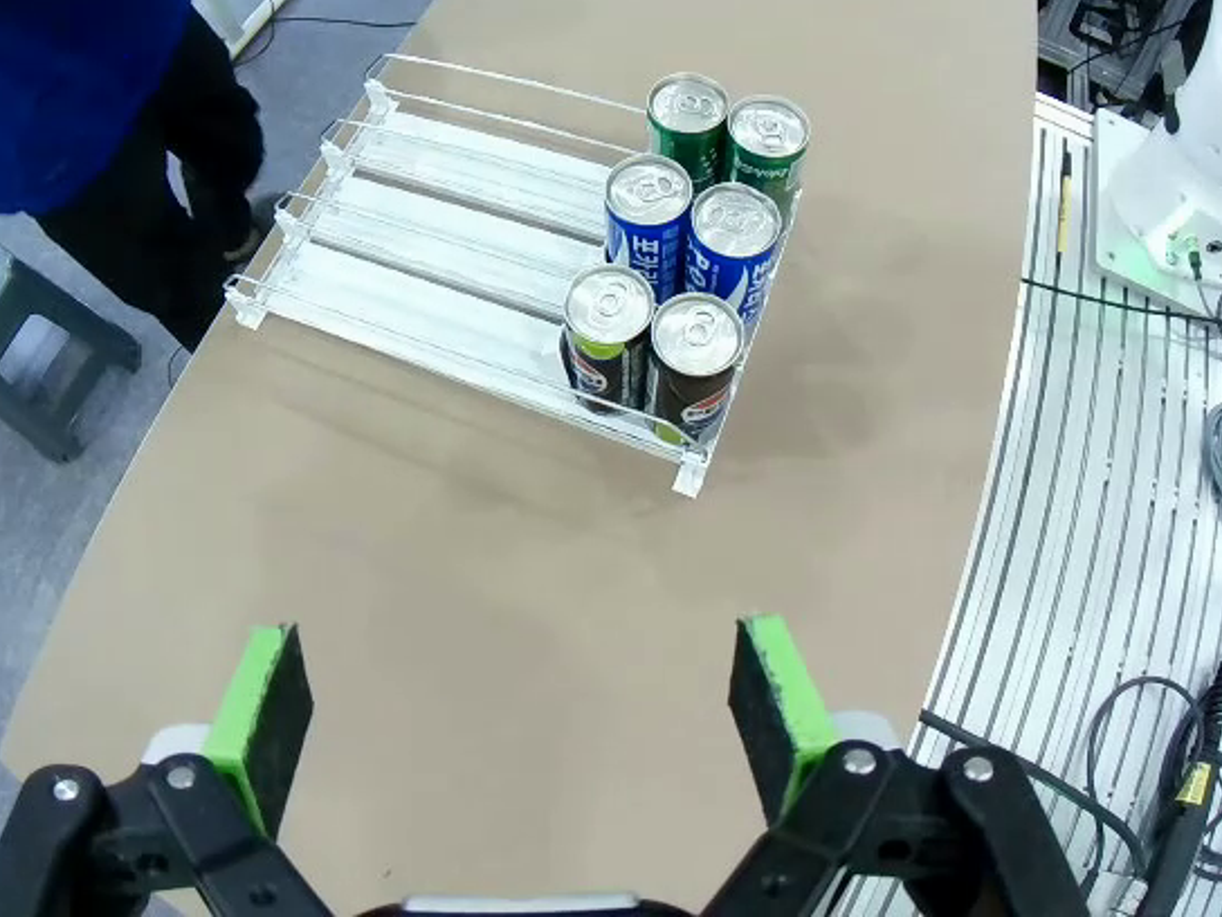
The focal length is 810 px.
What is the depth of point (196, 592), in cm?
53.5
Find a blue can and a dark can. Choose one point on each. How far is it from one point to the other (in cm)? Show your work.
Blue can: pixel (650, 192), depth: about 45.7 cm
Dark can: pixel (695, 333), depth: about 43.5 cm
Difference across the image: about 8.6 cm
Depth difference = 45.7 - 43.5 = 2.2 cm
Straight-line distance = sqrt(difference across the image^2 + depth difference^2) = sqrt(8.6^2 + 2.2^2) = 8.9 cm
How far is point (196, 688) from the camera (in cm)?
50.7
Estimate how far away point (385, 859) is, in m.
0.450
